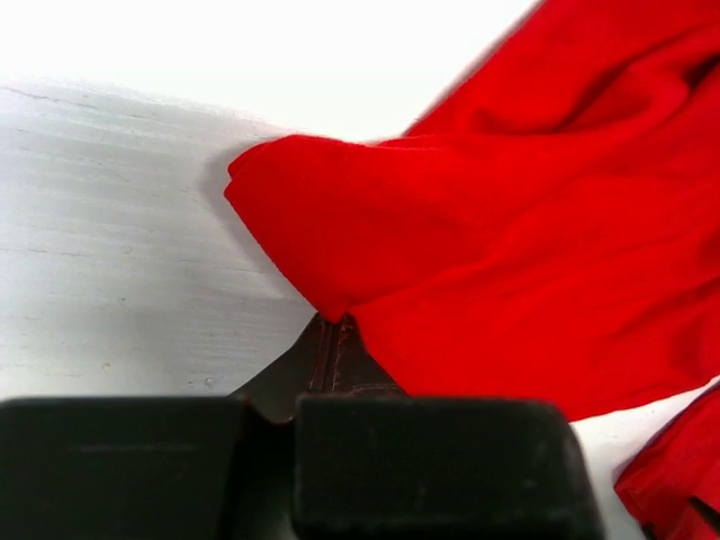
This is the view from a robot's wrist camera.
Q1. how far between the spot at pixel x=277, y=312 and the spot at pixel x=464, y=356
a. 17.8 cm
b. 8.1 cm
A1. b. 8.1 cm

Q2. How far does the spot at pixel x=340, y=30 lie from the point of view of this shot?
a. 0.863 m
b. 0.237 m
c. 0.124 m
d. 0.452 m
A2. c. 0.124 m

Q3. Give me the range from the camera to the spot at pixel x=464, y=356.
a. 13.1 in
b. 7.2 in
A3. b. 7.2 in

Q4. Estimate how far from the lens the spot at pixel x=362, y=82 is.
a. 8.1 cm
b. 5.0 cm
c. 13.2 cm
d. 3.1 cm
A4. c. 13.2 cm

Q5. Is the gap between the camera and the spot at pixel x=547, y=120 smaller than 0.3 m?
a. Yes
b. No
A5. a. Yes

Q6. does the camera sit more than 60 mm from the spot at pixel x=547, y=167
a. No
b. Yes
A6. b. Yes

